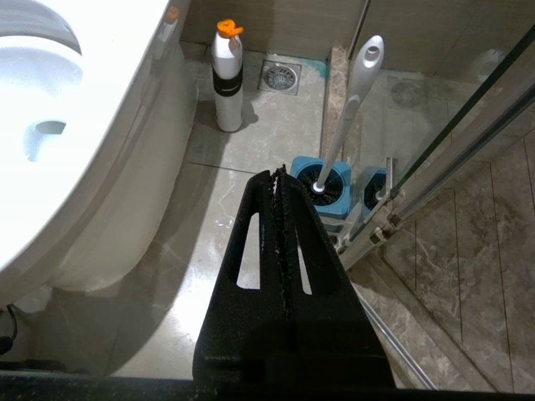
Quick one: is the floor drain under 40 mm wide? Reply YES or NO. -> NO
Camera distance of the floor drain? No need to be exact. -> 892 mm
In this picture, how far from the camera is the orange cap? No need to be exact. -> 586 mm
